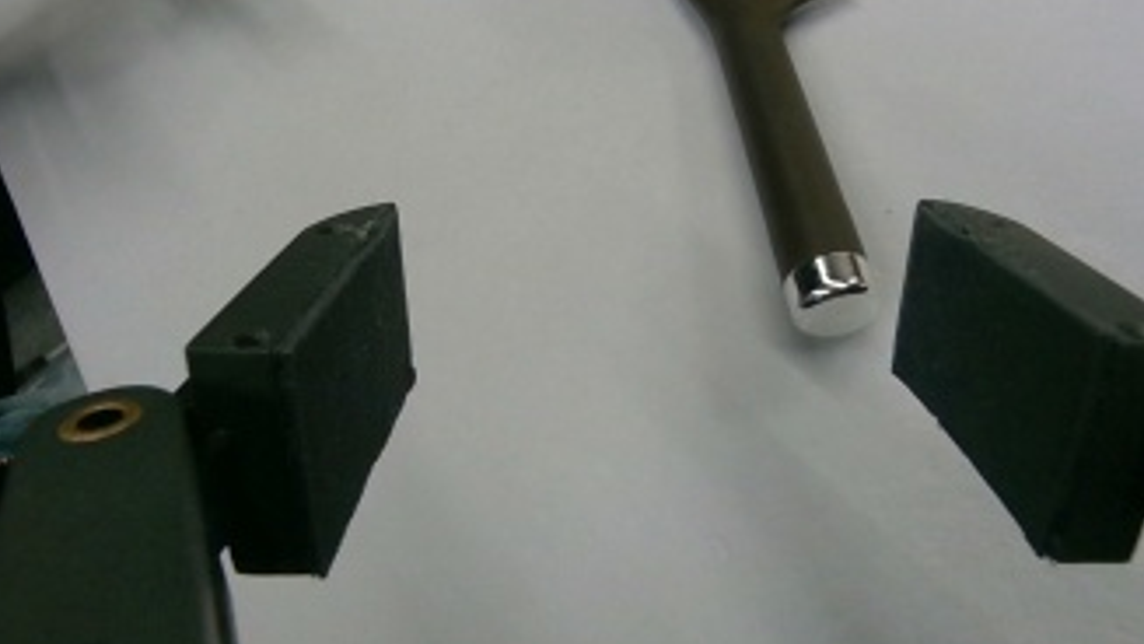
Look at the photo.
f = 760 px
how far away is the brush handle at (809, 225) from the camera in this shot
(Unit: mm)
165

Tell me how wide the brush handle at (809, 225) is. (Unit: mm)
17

